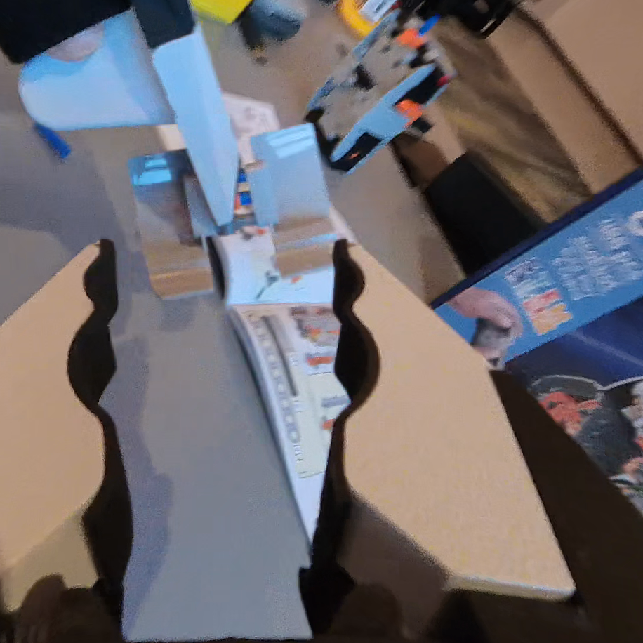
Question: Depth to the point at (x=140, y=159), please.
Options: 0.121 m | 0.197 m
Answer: 0.197 m

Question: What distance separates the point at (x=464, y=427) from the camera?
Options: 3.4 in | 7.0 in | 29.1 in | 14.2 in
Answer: 3.4 in

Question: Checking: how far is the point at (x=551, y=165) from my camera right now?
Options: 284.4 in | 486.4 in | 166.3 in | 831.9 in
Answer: 166.3 in

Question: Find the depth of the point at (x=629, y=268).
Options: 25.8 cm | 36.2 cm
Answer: 36.2 cm

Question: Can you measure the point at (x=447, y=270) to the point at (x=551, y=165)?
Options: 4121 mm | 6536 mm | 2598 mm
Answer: 4121 mm

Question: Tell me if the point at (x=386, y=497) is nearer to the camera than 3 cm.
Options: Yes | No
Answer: No

